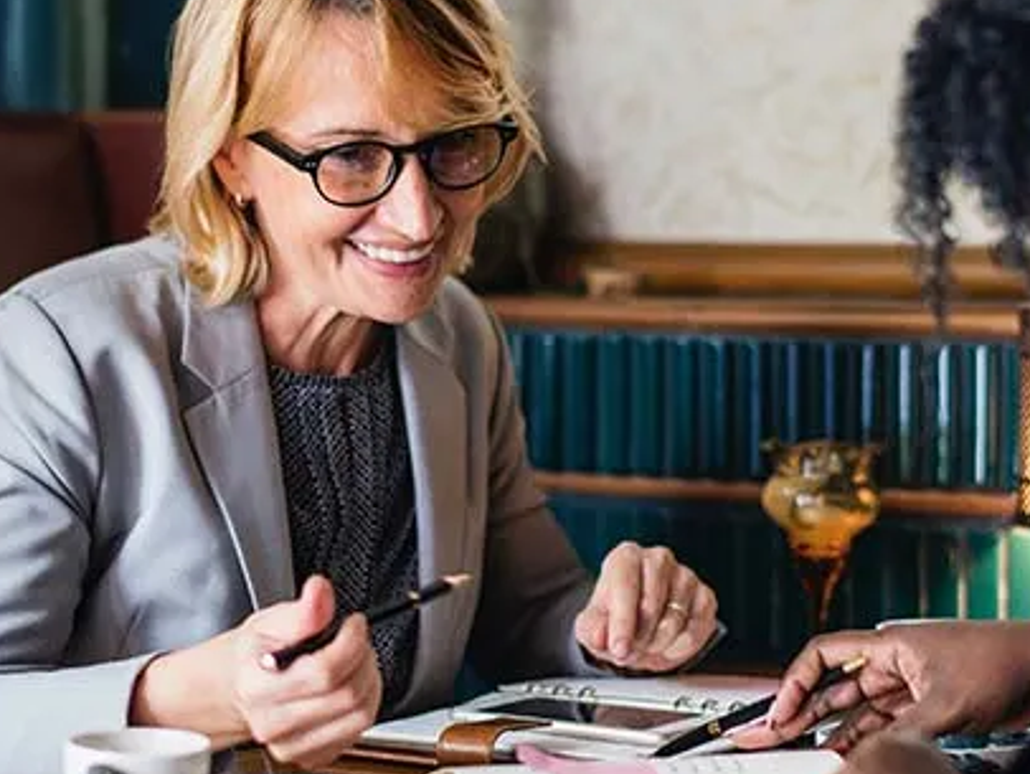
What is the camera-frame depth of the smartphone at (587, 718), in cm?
222.7
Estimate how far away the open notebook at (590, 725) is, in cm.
224.8
